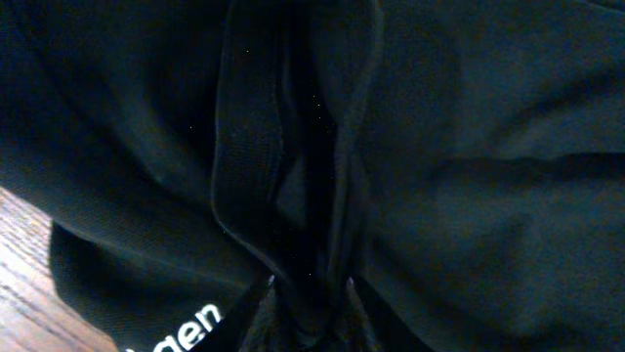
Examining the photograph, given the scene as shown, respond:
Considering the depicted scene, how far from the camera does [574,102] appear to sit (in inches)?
5.51

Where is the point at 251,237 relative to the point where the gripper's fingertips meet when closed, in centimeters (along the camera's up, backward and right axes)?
(0.9, -3.6, -2.4)

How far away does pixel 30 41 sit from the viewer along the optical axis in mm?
141

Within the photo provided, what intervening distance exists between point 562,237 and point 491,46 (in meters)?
0.090

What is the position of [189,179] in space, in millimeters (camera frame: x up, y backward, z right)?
(-2, -137, -52)

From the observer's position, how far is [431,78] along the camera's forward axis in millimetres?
144

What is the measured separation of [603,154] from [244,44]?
0.550 ft

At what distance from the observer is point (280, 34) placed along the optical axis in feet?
0.468

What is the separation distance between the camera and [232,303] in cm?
12.9

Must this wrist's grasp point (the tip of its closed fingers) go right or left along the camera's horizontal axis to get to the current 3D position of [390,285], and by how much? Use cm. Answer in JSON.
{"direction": "right", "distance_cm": 3.4}

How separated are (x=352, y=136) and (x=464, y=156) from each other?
0.172ft

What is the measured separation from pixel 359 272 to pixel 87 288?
0.375 feet

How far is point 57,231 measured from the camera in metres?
0.136

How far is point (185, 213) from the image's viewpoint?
0.136m

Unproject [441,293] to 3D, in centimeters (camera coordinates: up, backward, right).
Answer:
(-5.1, -13.6, 5.7)

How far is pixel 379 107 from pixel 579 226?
102 mm

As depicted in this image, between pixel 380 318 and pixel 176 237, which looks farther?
pixel 176 237

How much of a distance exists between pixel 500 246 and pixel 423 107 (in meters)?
0.070

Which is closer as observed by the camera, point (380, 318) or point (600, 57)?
point (380, 318)

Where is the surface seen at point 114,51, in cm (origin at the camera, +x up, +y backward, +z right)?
(5.6, -14.2, -8.8)

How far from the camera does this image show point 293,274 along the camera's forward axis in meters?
0.128

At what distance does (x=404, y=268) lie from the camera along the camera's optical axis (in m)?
0.137

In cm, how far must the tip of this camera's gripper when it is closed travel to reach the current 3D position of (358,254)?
4.6

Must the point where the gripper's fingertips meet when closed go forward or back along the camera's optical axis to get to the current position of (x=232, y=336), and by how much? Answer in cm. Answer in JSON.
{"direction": "back", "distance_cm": 3.6}

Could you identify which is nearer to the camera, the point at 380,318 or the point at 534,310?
the point at 380,318
